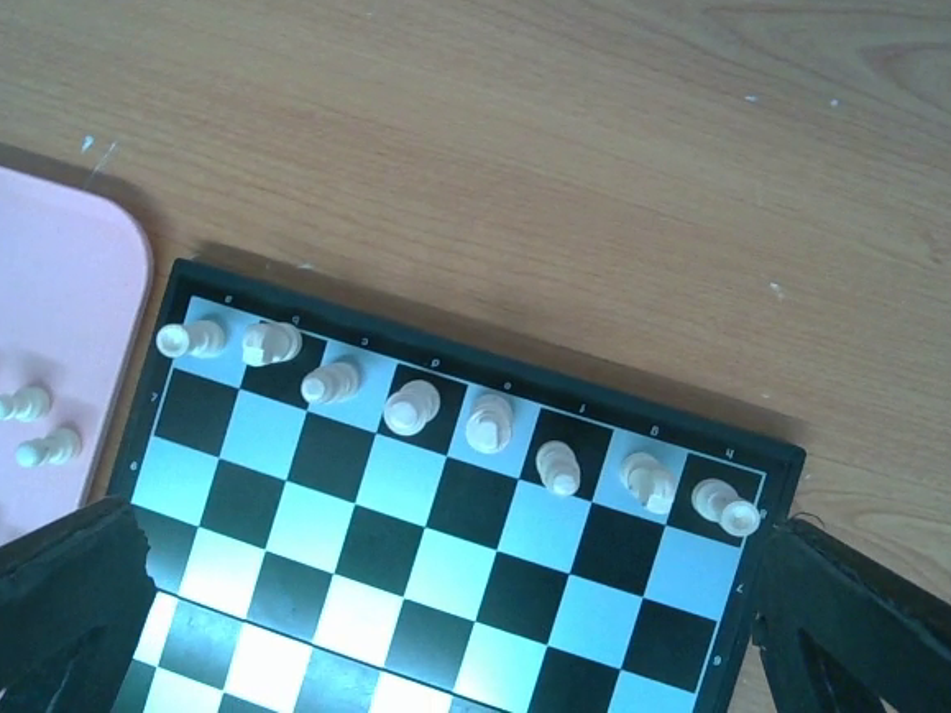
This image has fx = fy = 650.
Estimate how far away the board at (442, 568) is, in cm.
27.7
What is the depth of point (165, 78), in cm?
30.2
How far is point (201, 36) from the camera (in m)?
0.301
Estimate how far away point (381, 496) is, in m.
0.273
